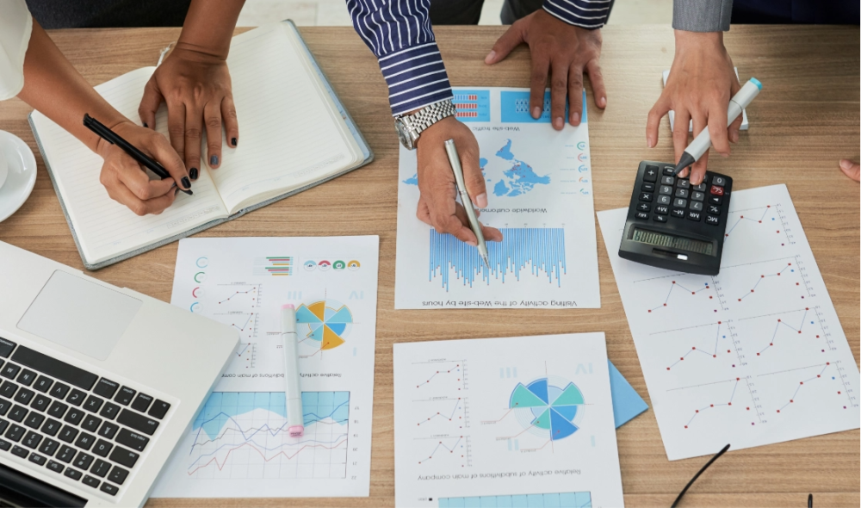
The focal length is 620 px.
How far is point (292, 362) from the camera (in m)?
0.768
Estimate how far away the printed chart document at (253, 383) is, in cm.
78.3
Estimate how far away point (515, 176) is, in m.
0.864
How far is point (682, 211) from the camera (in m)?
0.839
